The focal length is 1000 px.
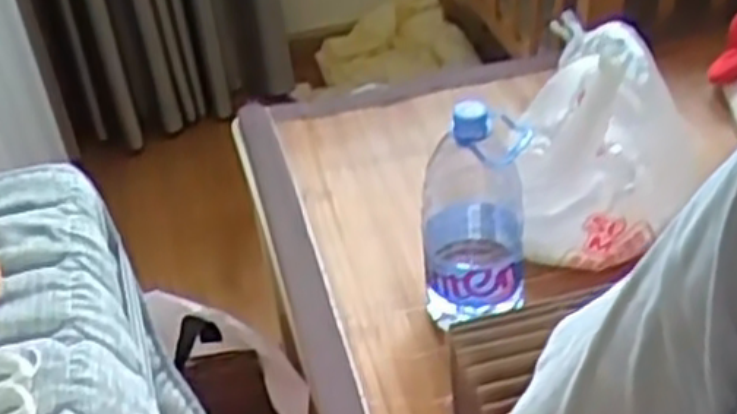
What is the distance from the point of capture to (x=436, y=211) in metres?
1.038

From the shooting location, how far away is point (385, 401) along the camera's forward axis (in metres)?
0.969

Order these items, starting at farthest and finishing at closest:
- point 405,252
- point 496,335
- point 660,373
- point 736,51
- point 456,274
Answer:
1. point 736,51
2. point 405,252
3. point 456,274
4. point 496,335
5. point 660,373

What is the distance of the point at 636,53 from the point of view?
1.154m

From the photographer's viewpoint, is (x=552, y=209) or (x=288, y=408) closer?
(x=552, y=209)

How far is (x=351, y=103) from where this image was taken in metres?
1.539

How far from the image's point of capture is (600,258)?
42.91 inches

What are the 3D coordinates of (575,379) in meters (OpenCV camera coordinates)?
(0.080, 0.067, 0.388)

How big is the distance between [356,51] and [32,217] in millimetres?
1995

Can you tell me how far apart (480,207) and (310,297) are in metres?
0.297

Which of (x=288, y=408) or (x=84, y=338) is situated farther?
(x=288, y=408)

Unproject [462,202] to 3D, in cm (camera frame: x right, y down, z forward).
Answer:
(9.9, -0.5, 105.3)

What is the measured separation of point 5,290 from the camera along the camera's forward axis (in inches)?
23.45

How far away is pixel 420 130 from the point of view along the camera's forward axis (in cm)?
141.6

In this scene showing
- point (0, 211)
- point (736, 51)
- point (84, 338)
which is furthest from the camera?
point (736, 51)

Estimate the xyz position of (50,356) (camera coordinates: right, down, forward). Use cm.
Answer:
(-17.5, 8.2, 55.5)

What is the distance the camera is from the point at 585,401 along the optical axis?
0.377 meters

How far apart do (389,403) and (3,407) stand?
50.8 centimetres

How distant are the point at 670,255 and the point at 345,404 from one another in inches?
27.99

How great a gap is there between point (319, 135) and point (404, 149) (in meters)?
0.119

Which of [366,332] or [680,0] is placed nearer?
[366,332]

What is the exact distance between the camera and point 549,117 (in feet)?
3.655

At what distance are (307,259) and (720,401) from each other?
1.006 meters
